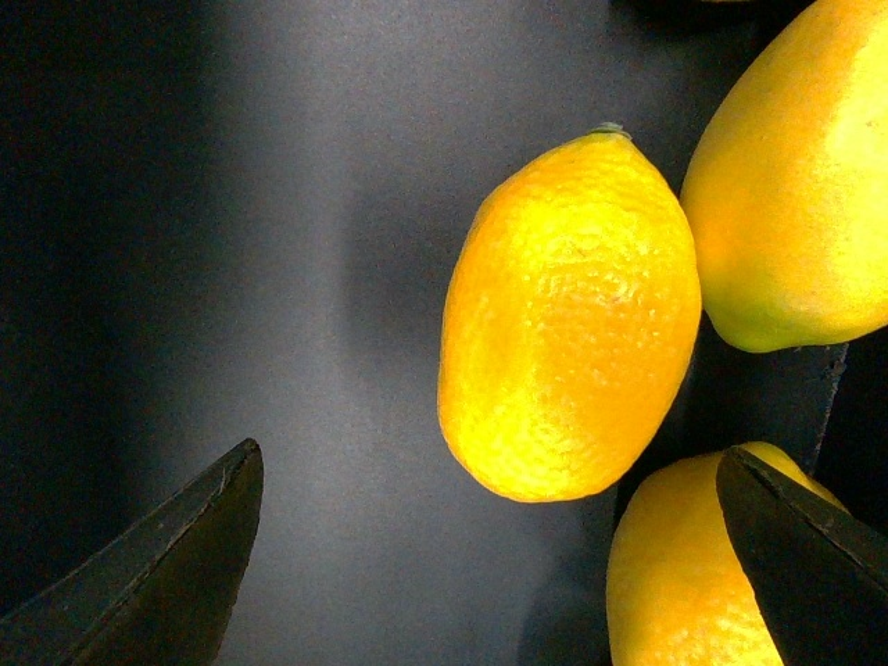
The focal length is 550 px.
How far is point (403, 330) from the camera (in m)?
0.16
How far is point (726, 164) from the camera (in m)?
0.11
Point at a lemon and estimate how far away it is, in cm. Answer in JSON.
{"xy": [570, 319], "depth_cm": 10.1}
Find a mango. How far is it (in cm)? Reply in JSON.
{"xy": [791, 181], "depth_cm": 10.0}
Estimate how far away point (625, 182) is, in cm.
10.7
